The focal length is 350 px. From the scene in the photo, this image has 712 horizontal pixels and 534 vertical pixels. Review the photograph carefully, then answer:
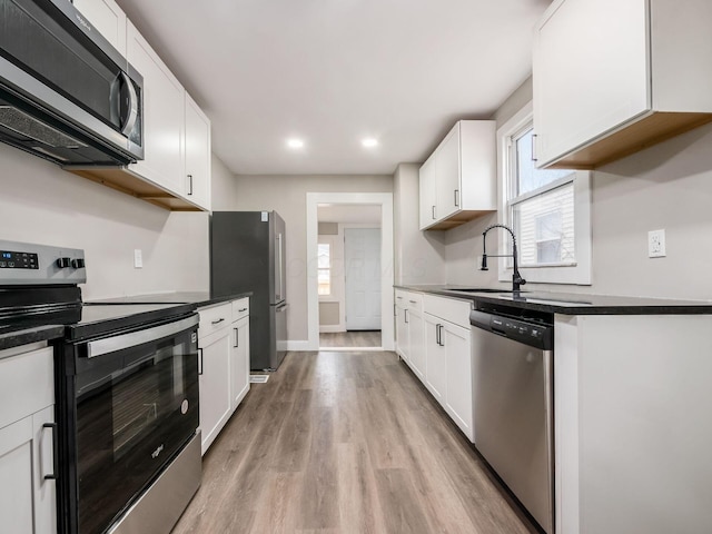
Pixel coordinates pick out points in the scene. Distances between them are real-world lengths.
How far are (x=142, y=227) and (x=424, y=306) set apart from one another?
222cm

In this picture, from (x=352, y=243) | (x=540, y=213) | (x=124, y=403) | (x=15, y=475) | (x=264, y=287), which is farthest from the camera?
(x=352, y=243)

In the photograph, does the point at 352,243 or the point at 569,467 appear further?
the point at 352,243

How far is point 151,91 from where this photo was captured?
187 centimetres

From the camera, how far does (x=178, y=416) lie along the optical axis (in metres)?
1.50

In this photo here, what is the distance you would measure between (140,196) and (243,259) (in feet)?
4.70

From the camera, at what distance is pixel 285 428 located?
2.34 meters

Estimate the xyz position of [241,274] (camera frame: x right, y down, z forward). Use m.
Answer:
(-1.20, 0.08, 3.62)

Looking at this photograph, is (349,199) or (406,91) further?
(349,199)

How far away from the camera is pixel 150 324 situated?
129cm

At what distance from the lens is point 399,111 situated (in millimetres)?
2967

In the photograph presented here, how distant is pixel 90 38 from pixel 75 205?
2.71 ft

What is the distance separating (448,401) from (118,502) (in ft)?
6.09

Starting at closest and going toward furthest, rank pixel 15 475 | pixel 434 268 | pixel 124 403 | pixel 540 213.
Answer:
pixel 15 475 < pixel 124 403 < pixel 540 213 < pixel 434 268

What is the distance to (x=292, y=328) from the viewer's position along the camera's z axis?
184 inches

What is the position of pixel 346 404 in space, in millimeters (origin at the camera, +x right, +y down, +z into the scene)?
(-76, 1099, 2764)

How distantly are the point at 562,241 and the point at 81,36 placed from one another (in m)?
2.55

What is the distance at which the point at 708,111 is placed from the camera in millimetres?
1191

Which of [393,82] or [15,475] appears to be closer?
[15,475]

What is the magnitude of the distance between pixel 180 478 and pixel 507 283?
8.26 ft

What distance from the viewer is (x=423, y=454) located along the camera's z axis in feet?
6.54

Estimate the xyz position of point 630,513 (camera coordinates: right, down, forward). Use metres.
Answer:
(0.91, 0.82, 1.15)

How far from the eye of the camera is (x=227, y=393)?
2.31 metres
